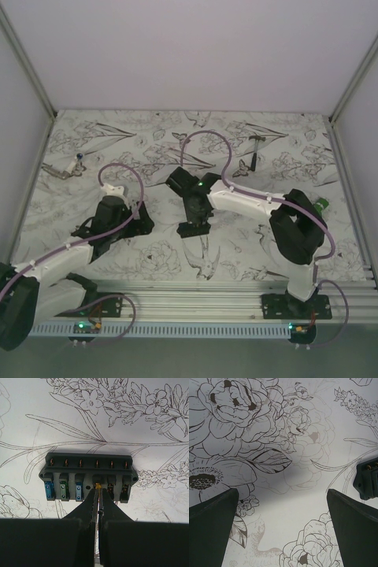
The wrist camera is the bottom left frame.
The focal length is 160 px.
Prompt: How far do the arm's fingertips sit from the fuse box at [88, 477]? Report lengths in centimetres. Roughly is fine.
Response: 2 cm

